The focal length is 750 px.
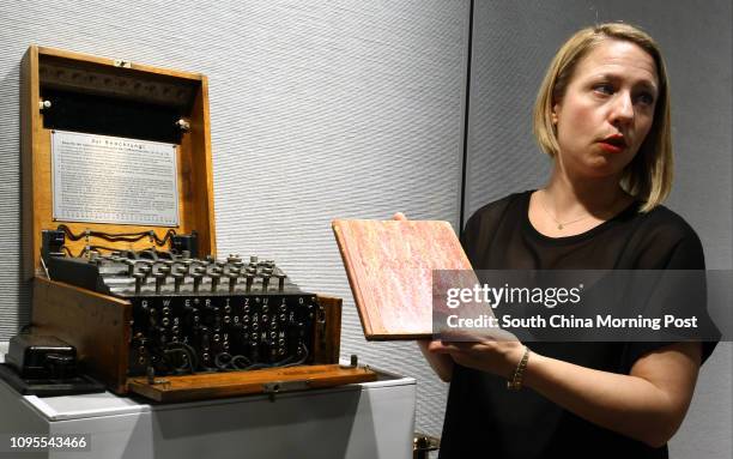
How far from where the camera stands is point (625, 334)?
111 cm

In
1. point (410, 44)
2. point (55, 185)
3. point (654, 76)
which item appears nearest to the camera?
point (654, 76)

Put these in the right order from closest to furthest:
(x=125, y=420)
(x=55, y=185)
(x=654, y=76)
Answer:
(x=125, y=420)
(x=654, y=76)
(x=55, y=185)

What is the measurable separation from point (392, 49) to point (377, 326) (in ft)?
4.41

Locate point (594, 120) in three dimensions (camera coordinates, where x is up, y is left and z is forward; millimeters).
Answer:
(175, -366, 1209)

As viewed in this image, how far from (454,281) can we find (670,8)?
1918 mm

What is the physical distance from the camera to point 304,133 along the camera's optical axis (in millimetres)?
1999

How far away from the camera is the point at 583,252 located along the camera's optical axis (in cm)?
120

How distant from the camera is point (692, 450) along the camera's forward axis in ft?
8.37

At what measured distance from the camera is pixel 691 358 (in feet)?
3.58

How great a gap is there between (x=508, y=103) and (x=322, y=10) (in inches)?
27.3

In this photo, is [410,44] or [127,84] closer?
[127,84]

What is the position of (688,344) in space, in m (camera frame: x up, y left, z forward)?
(-0.17, -0.46, 1.08)

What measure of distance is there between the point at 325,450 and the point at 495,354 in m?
0.39

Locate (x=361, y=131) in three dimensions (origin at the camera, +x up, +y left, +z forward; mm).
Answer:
(276, 15, 2115)

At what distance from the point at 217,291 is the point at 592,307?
1.99 feet

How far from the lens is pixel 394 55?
2.19m

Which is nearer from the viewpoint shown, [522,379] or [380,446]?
[522,379]

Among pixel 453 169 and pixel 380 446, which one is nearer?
pixel 380 446

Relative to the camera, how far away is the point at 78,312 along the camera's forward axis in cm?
124

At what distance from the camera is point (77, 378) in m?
1.16

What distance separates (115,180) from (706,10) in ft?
6.83

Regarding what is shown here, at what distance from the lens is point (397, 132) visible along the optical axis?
2.20 meters
